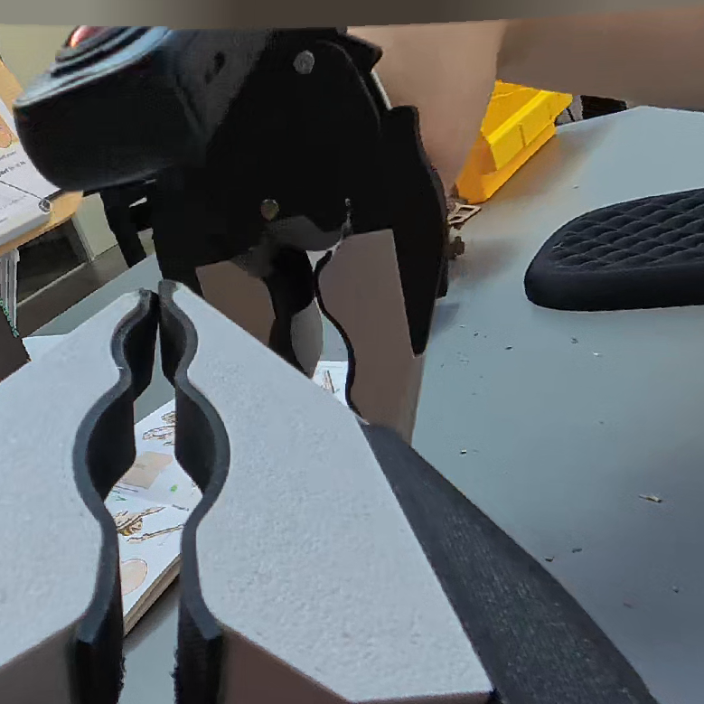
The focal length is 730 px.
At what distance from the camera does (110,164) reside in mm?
146

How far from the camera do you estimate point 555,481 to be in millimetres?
323

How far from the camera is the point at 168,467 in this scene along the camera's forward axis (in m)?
0.401

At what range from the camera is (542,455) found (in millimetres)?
342

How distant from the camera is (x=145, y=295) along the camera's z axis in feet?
0.402

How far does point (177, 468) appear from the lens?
395 mm

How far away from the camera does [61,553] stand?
0.238 ft
